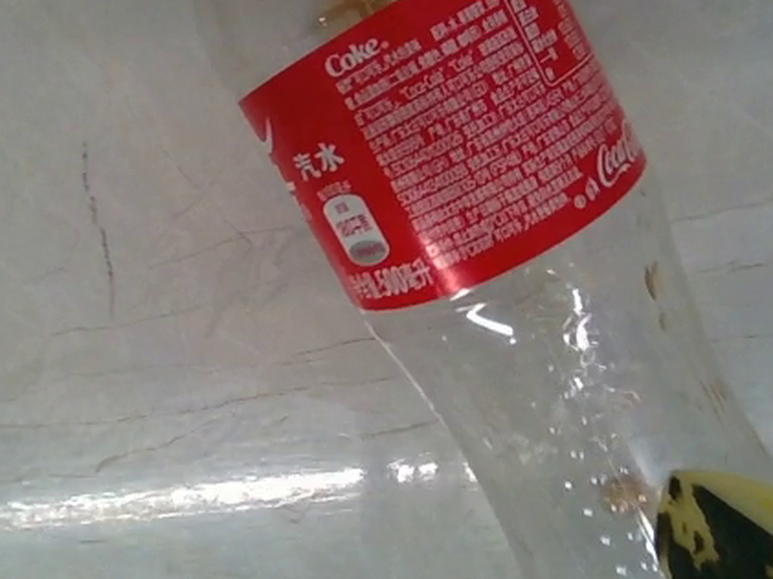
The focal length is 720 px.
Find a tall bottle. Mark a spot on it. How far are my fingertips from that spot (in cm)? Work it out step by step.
Where the fingertips would meet: at (304, 511), depth: about 9.3 cm
Tall bottle: at (397, 43), depth: about 10.4 cm
Forward = object depth - fingertip depth = 10.4 - 9.3 = 1.1 cm
Right of the fingertips: about 1.4 cm
Down from the fingertips: about -6.3 cm
Distance = sqrt(forward^2 + right^2 + down^2) = sqrt(1.1^2 + 1.4^2 + (-6.3)^2) = 6.5 cm
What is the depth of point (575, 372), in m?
0.179
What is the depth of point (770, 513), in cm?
7.6
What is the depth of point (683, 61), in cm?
16.2
